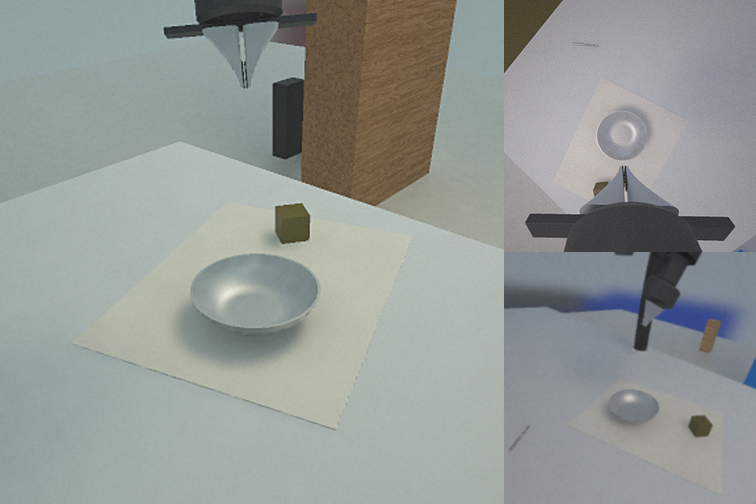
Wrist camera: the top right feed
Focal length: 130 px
How far back from the lens is the bowl @ [621, 135] (centimetres)? Tell me briefly.
Depth: 36.8 cm.
How far back from the lens is point [751, 230] (centimetres)? Tell me briefly.
Depth: 42.6 cm.
How far back from the lens is point [711, 251] (centimetres)? Tell me briefly.
Depth: 42.6 cm.
How far back from the lens is point [663, 2] (centimetres)? Tell me briefly.
Depth: 34.9 cm.
